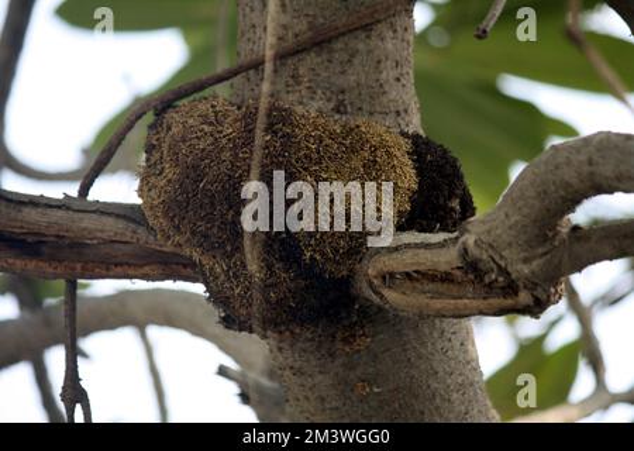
Operator: Of the green leaf at (543, 372) and the twig at (72, 367), which lies nearer to the camera?
Robot: The twig.
Operator: Determine whether pixel (82, 17) is located at a distance greater than 500 mm from the camera. Reply YES or NO.
Robot: YES.
Operator: which one closer to camera, pixel (258, 264) or pixel (479, 73)?
Robot: Pixel (258, 264).
